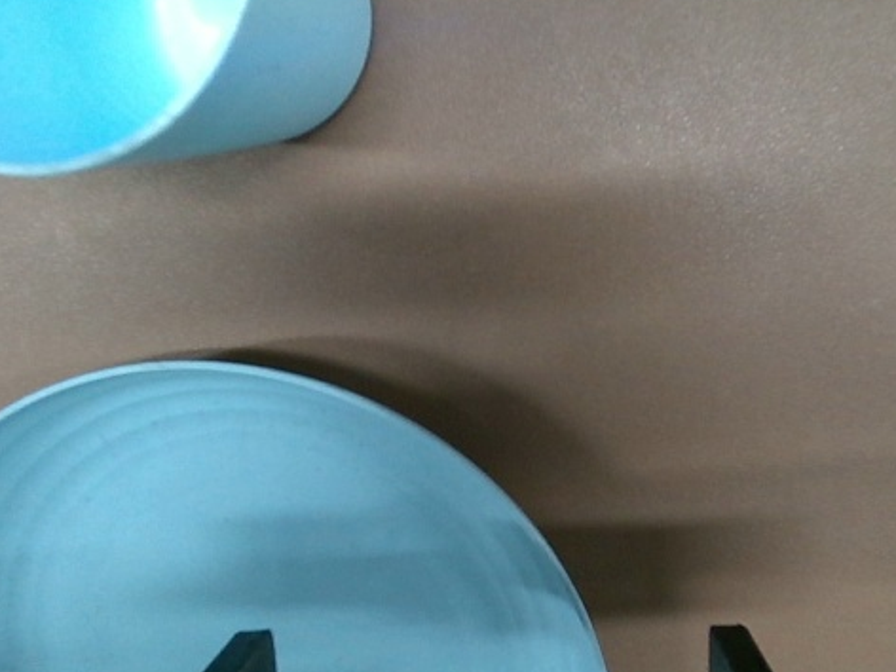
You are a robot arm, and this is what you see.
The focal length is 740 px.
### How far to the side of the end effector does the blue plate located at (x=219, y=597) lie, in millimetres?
Left: 82 mm.

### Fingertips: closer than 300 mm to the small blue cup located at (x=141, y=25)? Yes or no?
Yes.

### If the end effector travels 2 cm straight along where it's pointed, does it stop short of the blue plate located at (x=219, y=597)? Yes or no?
Yes.

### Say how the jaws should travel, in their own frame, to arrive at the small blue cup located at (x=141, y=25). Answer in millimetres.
Left: 83 mm; up: 139 mm; forward: 24 mm.

